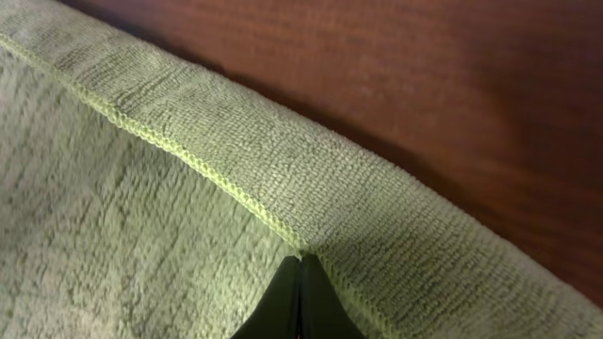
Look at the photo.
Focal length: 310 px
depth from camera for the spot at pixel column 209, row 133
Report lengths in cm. 11.6 centimetres
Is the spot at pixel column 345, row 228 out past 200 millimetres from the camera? no
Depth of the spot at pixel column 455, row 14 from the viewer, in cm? 11.8 centimetres
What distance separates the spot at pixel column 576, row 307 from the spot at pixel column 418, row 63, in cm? 9.2 centimetres
